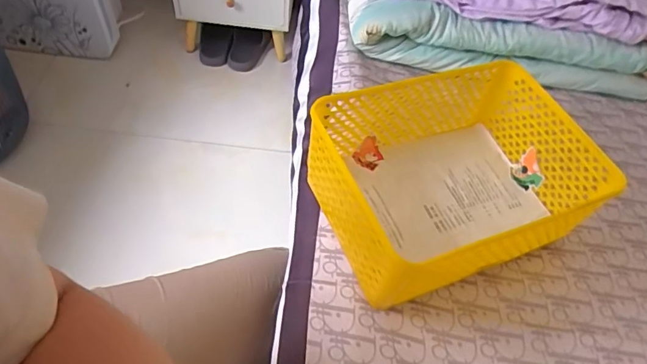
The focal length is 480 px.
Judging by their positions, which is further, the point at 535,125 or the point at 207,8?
the point at 207,8

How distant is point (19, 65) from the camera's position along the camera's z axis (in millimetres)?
1313

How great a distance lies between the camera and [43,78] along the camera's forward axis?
132.6 centimetres

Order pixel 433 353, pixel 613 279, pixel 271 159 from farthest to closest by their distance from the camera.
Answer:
1. pixel 271 159
2. pixel 613 279
3. pixel 433 353

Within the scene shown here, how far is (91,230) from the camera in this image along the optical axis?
1.32 metres

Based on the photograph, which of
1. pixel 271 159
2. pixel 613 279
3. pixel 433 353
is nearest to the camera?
pixel 433 353

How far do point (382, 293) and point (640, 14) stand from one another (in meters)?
0.52

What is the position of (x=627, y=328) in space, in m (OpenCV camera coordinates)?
(0.316, 0.152, 0.497)

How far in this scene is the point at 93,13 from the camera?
4.121 feet

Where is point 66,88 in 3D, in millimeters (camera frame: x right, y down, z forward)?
(-715, -261, 1332)

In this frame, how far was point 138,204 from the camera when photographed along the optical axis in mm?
1313

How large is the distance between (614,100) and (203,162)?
944 millimetres

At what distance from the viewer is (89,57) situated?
1369mm

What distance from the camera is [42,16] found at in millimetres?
1215

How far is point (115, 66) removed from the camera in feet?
4.55

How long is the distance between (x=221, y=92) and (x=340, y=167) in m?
1.06

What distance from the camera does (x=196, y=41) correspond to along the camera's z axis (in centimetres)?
145.3

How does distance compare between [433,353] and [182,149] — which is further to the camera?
[182,149]

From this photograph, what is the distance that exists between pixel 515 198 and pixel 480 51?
23.6 centimetres

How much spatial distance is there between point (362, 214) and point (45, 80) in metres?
1.24

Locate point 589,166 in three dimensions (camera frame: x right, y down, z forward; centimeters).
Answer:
(28.7, -1.7, 51.4)

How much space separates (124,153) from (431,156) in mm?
957

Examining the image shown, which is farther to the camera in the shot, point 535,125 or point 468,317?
point 535,125
